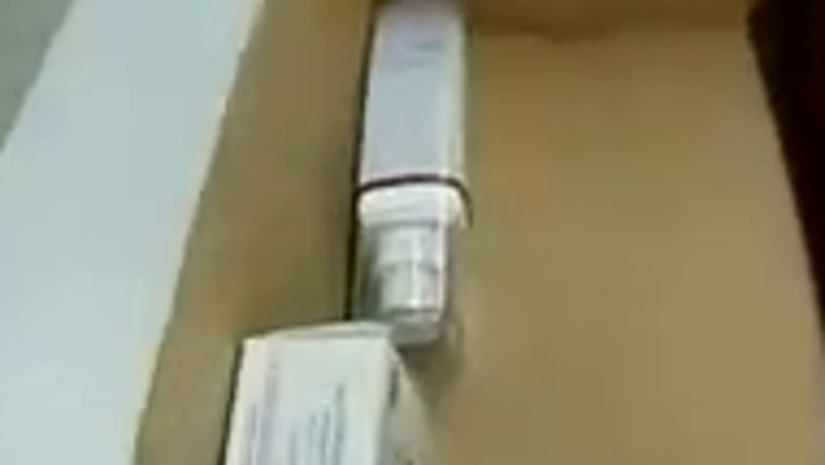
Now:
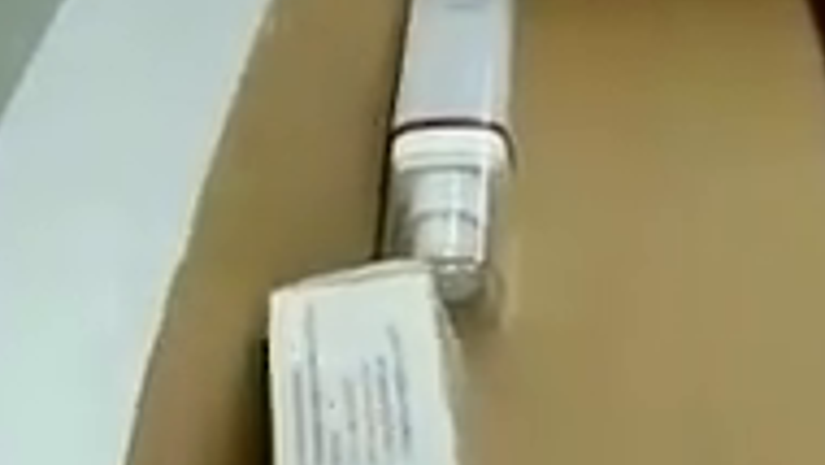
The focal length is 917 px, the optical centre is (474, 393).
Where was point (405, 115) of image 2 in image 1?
[368, 173]
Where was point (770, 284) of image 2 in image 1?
[714, 314]
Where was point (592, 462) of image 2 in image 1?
out of view
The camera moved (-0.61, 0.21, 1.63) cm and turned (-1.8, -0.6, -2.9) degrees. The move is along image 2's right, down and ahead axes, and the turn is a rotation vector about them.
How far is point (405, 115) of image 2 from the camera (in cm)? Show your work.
Match in image 1: (368, 173)
Lens distortion: too large to triangulate
Estimated depth: about 21.1 cm
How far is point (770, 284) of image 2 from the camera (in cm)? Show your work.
Match in image 1: (714, 314)
Lens distortion: too large to triangulate
Estimated depth: about 21.1 cm
